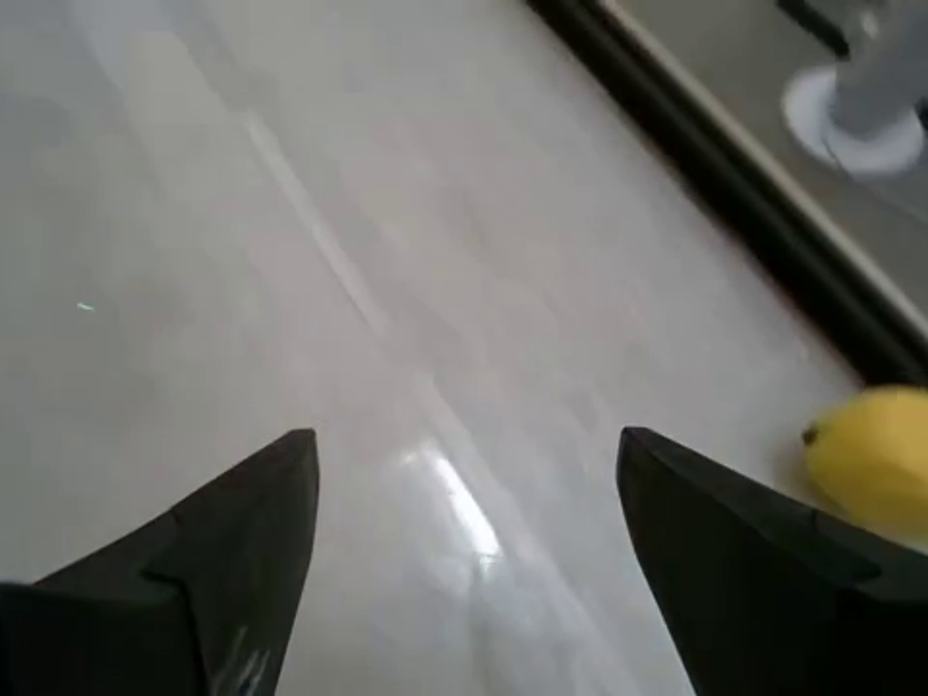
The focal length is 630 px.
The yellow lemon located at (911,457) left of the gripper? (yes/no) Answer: no
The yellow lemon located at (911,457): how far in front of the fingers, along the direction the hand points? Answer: 9 centimetres
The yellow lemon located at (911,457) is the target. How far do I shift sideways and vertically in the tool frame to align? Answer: right 16 centimetres, then down 5 centimetres
